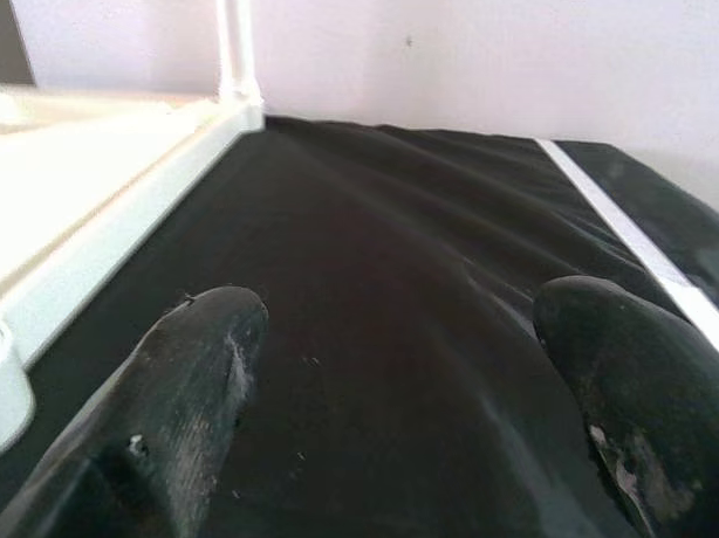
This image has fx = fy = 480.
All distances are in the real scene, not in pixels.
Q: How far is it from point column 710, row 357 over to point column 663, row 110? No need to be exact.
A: About 0.61 m.
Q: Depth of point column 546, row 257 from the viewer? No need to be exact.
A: About 0.33 m.
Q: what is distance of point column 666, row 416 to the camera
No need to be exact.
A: About 0.07 m.
